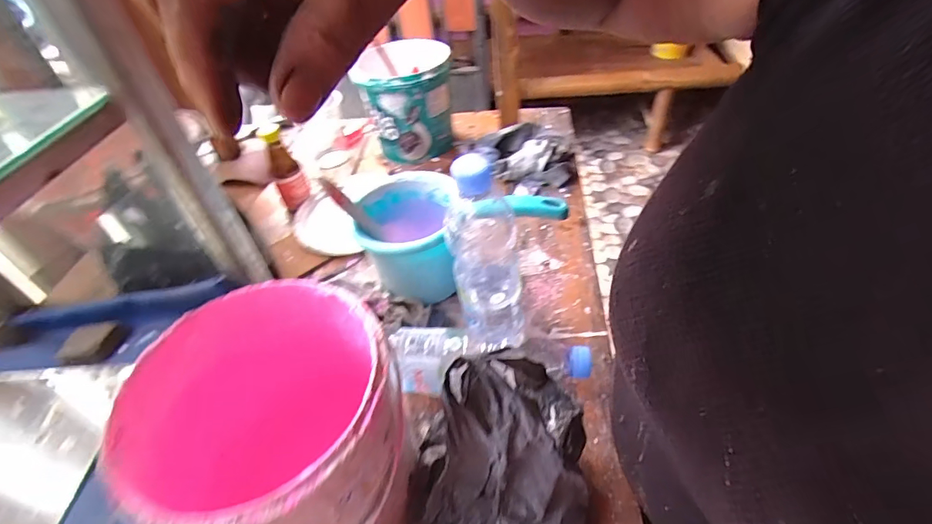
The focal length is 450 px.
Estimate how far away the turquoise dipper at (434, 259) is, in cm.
57.7
